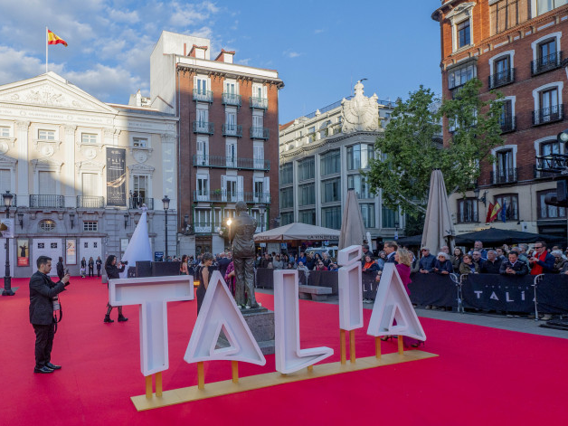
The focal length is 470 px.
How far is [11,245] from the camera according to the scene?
2832cm

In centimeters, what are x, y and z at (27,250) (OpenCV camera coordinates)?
(-1671, 248, 2881)

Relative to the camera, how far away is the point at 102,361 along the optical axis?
711 centimetres

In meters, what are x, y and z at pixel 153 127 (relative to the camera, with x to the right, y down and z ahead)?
(-9.81, -6.38, 34.15)

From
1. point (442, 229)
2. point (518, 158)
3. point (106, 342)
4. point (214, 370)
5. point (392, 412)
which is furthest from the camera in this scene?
point (518, 158)

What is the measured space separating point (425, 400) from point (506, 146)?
27.2 metres

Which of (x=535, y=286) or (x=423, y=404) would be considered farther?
(x=535, y=286)

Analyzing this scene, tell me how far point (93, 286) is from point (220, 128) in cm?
1961

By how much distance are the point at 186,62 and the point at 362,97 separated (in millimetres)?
17086

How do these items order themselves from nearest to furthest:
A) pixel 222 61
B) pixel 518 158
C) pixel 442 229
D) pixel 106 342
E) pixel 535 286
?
pixel 106 342
pixel 535 286
pixel 442 229
pixel 518 158
pixel 222 61

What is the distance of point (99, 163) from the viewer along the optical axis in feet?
104

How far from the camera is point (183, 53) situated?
129 feet

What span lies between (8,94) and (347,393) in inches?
1254

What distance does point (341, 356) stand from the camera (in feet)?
22.6

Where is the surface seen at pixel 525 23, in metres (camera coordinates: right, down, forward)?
(13.60, -10.80, 28.37)

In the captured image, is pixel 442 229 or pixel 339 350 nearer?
pixel 339 350

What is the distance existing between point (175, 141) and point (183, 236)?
733cm

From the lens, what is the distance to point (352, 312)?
22.9ft

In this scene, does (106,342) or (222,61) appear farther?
(222,61)

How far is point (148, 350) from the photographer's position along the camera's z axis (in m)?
5.21

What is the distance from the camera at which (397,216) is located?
147ft

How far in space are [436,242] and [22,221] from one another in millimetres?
25716

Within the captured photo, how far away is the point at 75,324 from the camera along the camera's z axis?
10.6 m
